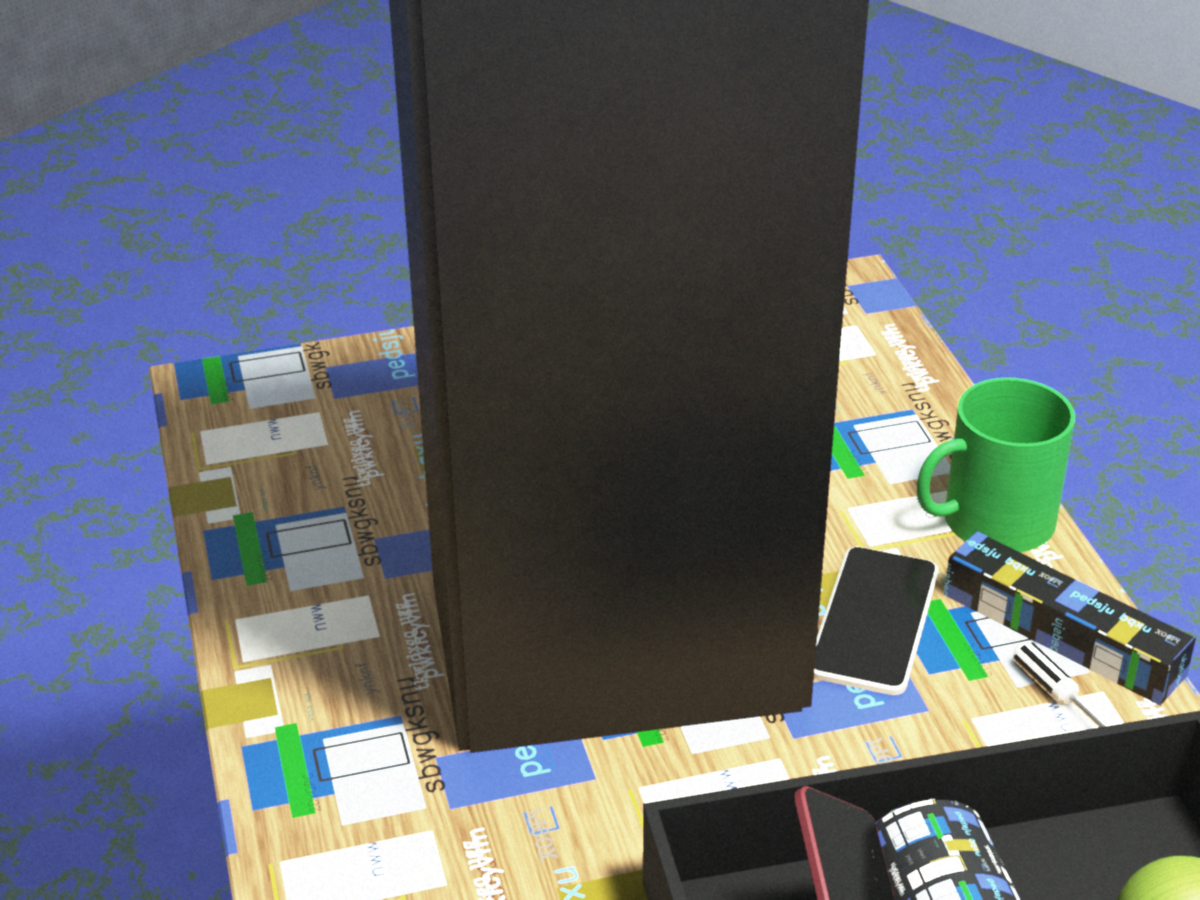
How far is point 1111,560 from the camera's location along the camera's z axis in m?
2.937

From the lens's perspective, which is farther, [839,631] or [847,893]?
[839,631]

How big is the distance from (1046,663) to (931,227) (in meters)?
2.354

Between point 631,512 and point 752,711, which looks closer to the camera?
point 631,512

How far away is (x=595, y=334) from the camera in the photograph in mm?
1193

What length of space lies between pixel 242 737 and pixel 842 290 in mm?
537

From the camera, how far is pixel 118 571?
2.932 m

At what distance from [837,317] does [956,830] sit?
0.322 m

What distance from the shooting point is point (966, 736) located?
1399mm

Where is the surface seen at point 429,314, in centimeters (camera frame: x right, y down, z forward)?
(-10.0, -8.0, 116.9)

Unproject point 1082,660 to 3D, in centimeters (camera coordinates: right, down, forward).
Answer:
(35.2, 15.4, 145.1)

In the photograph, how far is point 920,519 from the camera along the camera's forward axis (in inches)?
62.60

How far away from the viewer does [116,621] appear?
9.335 ft

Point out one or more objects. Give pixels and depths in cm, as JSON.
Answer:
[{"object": "box", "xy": [1069, 617], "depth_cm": 143.9}, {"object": "screwdriver", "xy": [1050, 677], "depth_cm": 142.0}]

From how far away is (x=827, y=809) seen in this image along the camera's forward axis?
46.94 inches

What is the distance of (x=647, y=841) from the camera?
1.254 m

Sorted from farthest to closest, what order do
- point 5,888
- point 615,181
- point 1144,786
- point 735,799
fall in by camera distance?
point 5,888
point 1144,786
point 735,799
point 615,181

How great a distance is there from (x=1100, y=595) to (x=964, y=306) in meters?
2.075
